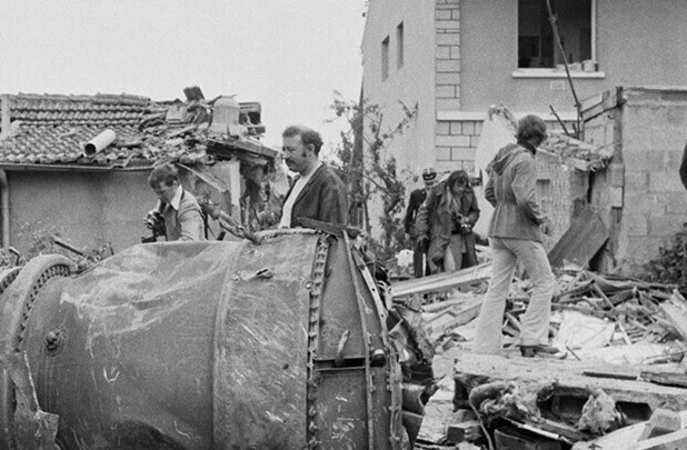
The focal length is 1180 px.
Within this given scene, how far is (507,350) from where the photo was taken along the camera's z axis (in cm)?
937

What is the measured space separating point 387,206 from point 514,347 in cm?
1308

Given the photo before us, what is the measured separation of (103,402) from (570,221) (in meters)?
11.0

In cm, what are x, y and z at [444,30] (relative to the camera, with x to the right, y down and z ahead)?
(177, -345, 2124)

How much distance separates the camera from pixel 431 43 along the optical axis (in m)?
21.4

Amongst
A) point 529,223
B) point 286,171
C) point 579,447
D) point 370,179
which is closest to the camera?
point 579,447

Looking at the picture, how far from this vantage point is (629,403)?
6763mm

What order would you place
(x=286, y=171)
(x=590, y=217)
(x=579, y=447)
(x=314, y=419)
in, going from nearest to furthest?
(x=314, y=419) < (x=579, y=447) < (x=590, y=217) < (x=286, y=171)

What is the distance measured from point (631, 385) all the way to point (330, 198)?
2.11 meters

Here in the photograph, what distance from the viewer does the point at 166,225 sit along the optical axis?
8662 millimetres

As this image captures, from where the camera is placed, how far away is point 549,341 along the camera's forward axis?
9814mm

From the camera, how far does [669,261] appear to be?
13.1 m

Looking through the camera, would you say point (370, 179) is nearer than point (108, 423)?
No

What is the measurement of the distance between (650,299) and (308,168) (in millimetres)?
5727

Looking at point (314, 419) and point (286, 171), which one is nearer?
point (314, 419)

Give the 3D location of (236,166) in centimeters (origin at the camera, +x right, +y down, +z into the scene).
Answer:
(-164, -90, 1801)

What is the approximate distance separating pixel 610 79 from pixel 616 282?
1027cm

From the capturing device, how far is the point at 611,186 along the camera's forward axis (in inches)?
530

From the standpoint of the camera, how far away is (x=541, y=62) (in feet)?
72.1

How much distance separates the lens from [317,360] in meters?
4.29

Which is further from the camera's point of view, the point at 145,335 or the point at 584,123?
the point at 584,123

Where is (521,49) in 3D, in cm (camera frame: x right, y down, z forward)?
(322, -320, 2191)

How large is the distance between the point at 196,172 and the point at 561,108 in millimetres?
9009
